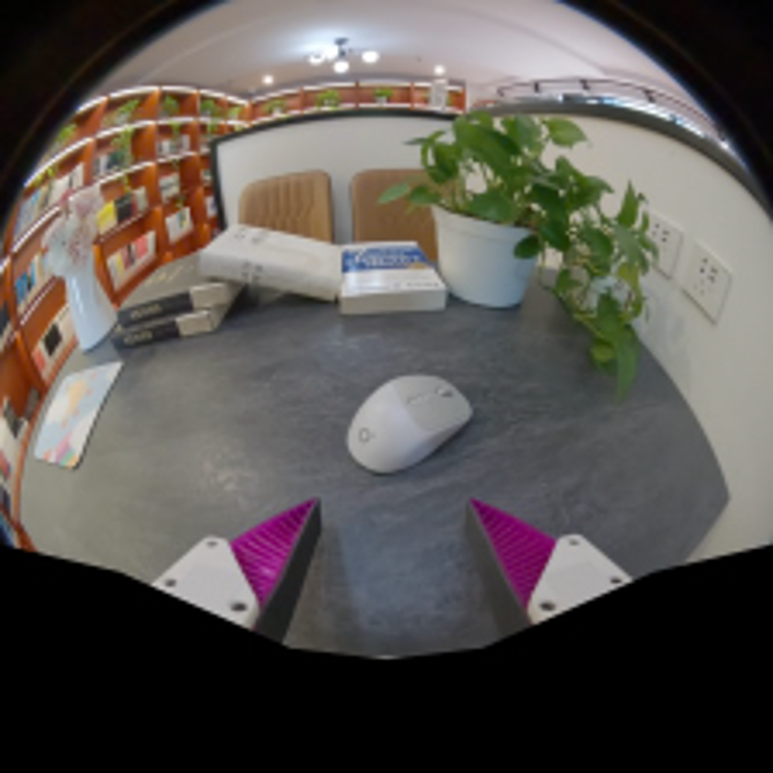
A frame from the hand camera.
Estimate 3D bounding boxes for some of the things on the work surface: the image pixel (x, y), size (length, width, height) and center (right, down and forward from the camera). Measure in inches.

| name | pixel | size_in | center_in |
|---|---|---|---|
| white computer mouse | [402, 422] | [3.8, 2.3, 1.6] | [0.7, 1.2, 9.3] |

